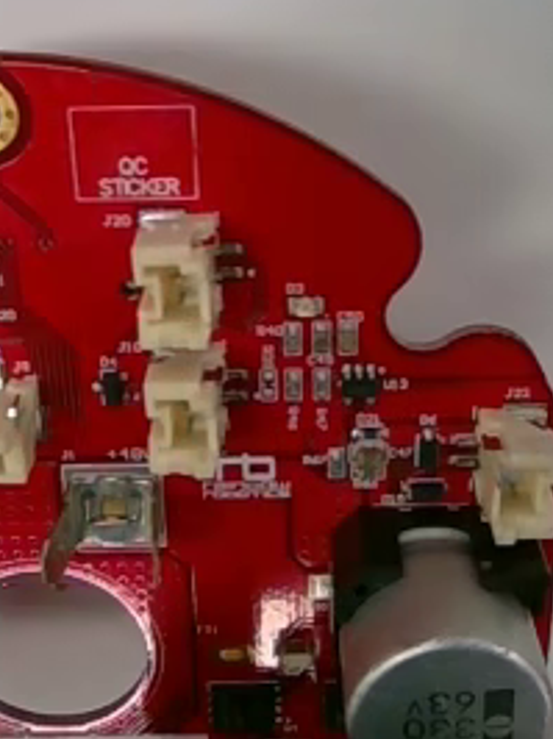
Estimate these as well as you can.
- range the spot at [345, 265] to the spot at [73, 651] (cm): 5
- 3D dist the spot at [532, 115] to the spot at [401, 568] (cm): 5
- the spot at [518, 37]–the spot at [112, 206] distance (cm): 4
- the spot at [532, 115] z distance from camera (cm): 11
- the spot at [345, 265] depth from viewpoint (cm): 9
